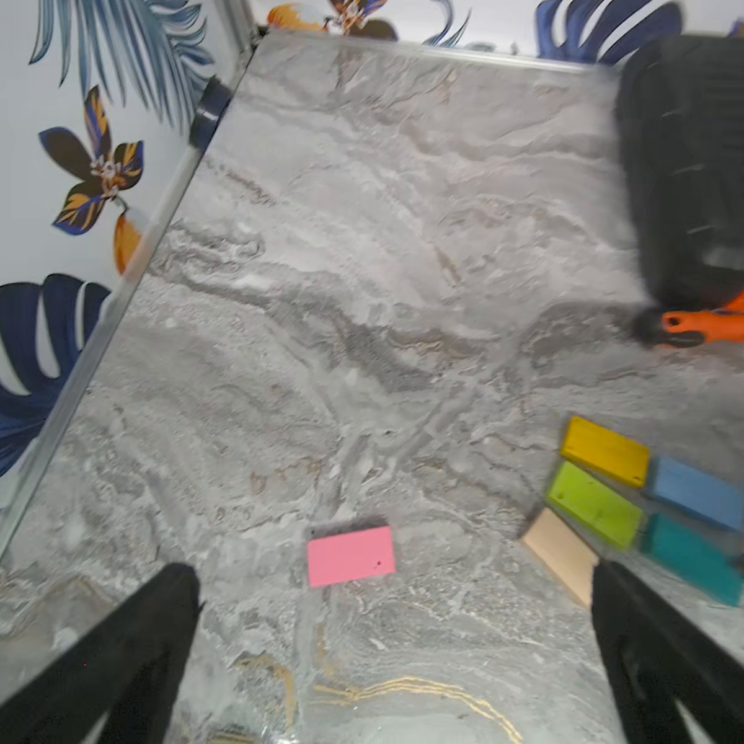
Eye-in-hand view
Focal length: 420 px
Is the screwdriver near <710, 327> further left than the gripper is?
No.
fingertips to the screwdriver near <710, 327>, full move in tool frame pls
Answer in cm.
Using the gripper's own axes, the move from the fingertips to the screwdriver near <710, 327> is 26.8cm to the right, 5.4cm down and 26.1cm forward.
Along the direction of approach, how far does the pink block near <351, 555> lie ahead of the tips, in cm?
For the fingertips to be even with the pink block near <351, 555>, the arm must advance 14.0cm.
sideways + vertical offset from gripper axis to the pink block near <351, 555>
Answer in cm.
The in-plane displacement from the gripper axis to the pink block near <351, 555> amounts to 3.1cm to the left and 16.5cm down.
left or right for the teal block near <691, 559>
To bring the tool in line with the teal block near <691, 559>, nudge it right.
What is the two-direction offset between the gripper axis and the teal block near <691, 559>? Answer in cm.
The sideways and vertical offset from the gripper's axis to the teal block near <691, 559> is 20.9cm to the right and 16.7cm down.
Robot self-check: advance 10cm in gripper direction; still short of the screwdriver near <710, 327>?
Yes.
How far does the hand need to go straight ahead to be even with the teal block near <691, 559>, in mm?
To be level with the teal block near <691, 559>, the gripper must still advance 137mm.
